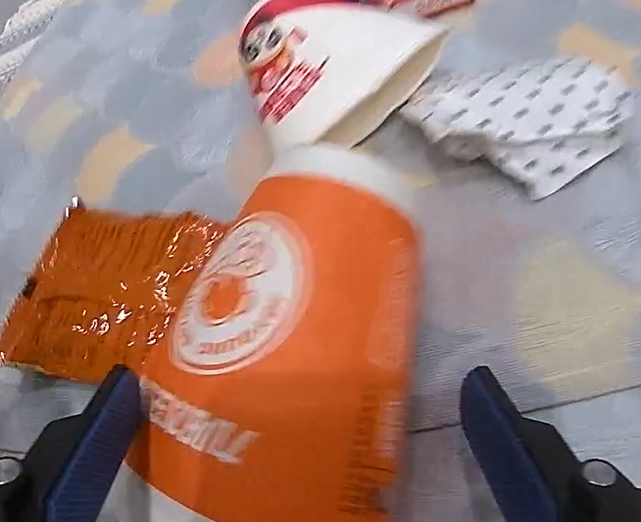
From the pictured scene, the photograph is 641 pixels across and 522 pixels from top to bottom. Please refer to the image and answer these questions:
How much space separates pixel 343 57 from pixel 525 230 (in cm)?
9.9

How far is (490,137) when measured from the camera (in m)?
0.165

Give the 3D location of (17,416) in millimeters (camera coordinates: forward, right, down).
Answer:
(171, -131, 68)

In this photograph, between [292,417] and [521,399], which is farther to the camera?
[521,399]

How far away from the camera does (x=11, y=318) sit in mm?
174

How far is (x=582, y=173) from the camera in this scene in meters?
0.165

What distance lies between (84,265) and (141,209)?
45 mm

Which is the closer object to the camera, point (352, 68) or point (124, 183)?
point (352, 68)

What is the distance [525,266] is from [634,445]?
0.232 feet

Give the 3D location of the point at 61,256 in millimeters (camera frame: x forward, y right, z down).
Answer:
(185, -111, -2)

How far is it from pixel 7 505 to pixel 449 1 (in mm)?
282

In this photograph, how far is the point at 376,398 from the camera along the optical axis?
0.108m

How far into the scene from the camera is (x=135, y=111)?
0.264 metres

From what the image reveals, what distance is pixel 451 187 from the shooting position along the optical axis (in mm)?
177

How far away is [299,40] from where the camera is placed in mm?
189

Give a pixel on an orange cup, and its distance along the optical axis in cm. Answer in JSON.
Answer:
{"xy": [298, 371], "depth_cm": 10.6}

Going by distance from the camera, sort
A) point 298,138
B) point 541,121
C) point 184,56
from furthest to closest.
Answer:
point 184,56
point 298,138
point 541,121

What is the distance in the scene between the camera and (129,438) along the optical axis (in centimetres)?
10.4
